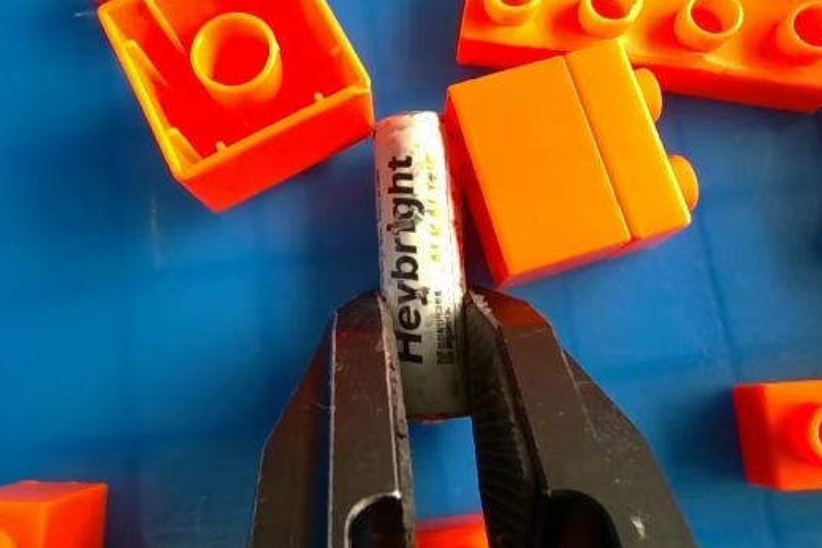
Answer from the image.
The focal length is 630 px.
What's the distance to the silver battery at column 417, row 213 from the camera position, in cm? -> 9.5 cm
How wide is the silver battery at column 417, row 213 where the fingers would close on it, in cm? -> 1.2 cm
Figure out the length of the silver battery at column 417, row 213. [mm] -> 49 mm
